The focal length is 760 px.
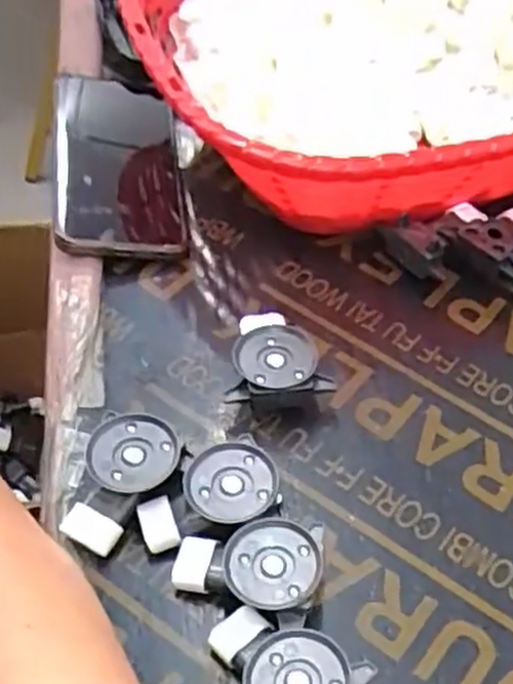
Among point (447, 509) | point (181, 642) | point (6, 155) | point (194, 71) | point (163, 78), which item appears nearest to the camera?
point (181, 642)

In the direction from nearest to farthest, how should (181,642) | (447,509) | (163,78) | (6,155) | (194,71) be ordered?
(181,642)
(447,509)
(163,78)
(194,71)
(6,155)

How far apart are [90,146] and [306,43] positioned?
20.7cm

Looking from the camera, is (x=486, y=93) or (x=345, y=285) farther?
(x=486, y=93)

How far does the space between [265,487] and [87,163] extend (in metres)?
0.43

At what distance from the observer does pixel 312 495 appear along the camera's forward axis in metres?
0.38

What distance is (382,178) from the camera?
0.42 m

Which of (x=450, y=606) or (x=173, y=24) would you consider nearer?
(x=450, y=606)

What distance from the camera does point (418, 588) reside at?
13.57 inches

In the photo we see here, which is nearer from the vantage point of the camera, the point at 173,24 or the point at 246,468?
the point at 246,468

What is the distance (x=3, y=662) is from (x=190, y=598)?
9.8 cm

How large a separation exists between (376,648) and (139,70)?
0.43 meters

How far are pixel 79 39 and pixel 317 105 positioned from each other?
0.705ft

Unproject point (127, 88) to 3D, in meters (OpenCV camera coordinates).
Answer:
(-0.089, -0.176, 0.600)

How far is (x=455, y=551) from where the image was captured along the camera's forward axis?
0.36 metres

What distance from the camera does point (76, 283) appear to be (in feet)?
1.52

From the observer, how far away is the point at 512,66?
563 mm

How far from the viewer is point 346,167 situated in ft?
1.32

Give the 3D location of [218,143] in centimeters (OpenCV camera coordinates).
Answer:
(-1.8, -10.0, 42.4)

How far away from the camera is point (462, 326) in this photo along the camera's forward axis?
45.8 centimetres

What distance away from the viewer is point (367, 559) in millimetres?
356

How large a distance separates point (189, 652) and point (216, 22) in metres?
0.40

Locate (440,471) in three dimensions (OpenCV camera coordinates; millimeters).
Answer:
(96, 67, 385)
